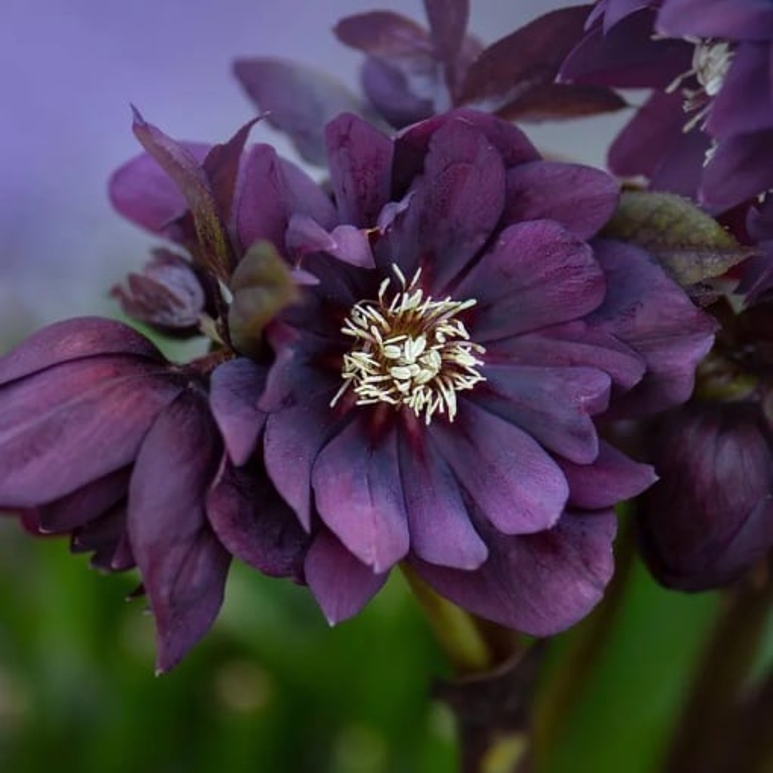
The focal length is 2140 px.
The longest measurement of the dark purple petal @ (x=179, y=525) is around 3.3 centimeters.
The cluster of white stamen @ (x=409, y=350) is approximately 2.0 centimeters in width.
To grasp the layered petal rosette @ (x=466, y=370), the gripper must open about 6.7 centimeters.
